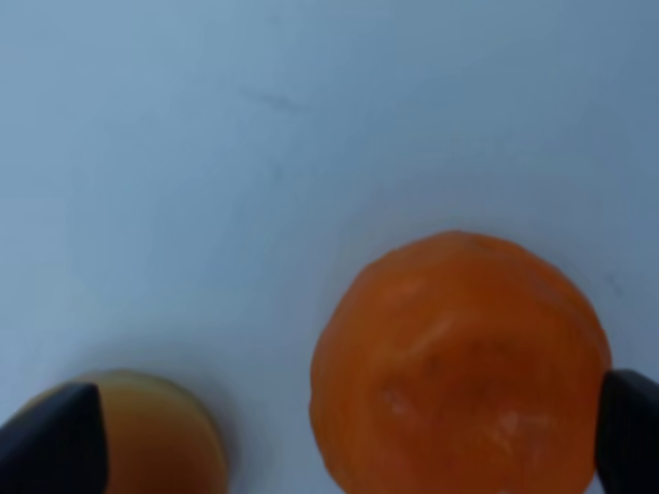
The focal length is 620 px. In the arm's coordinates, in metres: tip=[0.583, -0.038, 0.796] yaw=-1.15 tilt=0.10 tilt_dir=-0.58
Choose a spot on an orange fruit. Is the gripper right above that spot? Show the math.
Orange fruit: at (462, 360)
Where the gripper would land: (339, 348)
Gap right in the image ≈ 0.024 m
Gap up in the image ≈ 0.005 m
Image right, in the arm's axes = (cos(yaw), sin(yaw)) = (cos(-1.15), sin(-1.15)) = (0.408, -0.913)
Image up, in the arm's axes = (-sin(yaw), cos(yaw)) = (0.913, 0.408)
Move = gap right * image right + gap up * image up = 0.024 * (0.408, -0.913) + 0.005 * (0.913, 0.408) = (0.014, -0.020) m
Goal = tip + move = (0.583, -0.038) + (0.014, -0.020) = (0.597, -0.058) m
Length of the move = sqrt(0.014^2 + (-0.020)^2) = 0.024 m
Lined up (within 0.02 m)? 0.024 >= 0.02, so no
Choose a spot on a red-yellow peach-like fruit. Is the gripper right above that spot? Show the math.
Red-yellow peach-like fruit: at (145, 433)
Where the gripper would land: (339, 348)
Gap right in the image ≈ -0.049 m
Gap up in the image ≈ -0.028 m
Image right, in the arm's axes = (cos(yaw), sin(yaw)) = (cos(-1.15), sin(-1.15)) = (0.408, -0.913)
Image up, in the arm's axes = (-sin(yaw), cos(yaw)) = (0.913, 0.408)
Move = gap right * image right + gap up * image up = -0.049 * (0.408, -0.913) + (-0.028) * (0.913, 0.408) = (-0.046, 0.033) m
Goal = tip + move = (0.583, -0.038) + (-0.046, 0.033) = (0.537, -0.005) m
Length of the move = sqrt((-0.046)^2 + 0.033^2) = 0.057 m
Lined up (within 0.02 m)? 0.057 >= 0.02, so no
